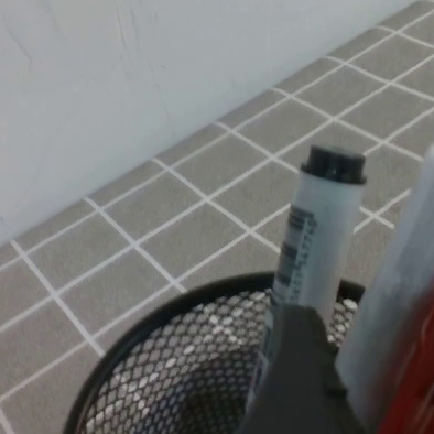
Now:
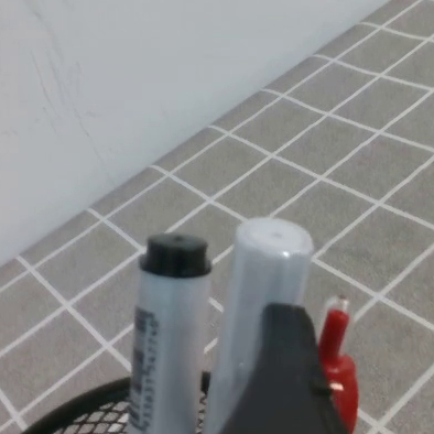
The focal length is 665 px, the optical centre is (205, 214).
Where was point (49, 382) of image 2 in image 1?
[119, 311]
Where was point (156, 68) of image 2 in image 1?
[228, 27]
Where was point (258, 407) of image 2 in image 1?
on the gripper
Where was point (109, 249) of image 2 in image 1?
[174, 196]
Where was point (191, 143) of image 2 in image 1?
[253, 103]
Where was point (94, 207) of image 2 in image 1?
[158, 158]
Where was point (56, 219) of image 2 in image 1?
[123, 166]
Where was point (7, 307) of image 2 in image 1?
[76, 243]
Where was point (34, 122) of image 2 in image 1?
[112, 69]
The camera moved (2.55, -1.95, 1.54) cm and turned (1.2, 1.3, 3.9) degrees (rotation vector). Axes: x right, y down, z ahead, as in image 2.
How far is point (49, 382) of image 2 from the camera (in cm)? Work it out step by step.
Same point in image 1: (119, 311)
Lens distortion: small
Without the rotation = (119, 311) rotated by (-1.2, -1.3, -3.9) degrees = (111, 332)
Shift in x = 111 - 49 = 62 px
Pixels from centre = 111 - 205 = -94 px
Depth = (focal length * move right - pixels from centre * move ahead) / shift = (665 * 2.55 - (-94) * 1.54) / 62 = (1695.75 - (-144.76)) / 62 = 1840.51 / 62 = 29.7 cm
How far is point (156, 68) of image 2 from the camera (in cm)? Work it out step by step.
Same point in image 1: (228, 27)
Lens distortion: small
Without the rotation = (228, 27) rotated by (-1.2, -1.3, -3.9) degrees = (201, 41)
Shift in x = 201 - 156 = 45 px
Pixels from centre = 201 - 205 = -4 px
Depth = (focal length * move right - pixels from centre * move ahead) / shift = (665 * 2.55 - (-4) * 1.54) / 45 = (1695.75 - (-6.16)) / 45 = 1701.91 / 45 = 37.8 cm
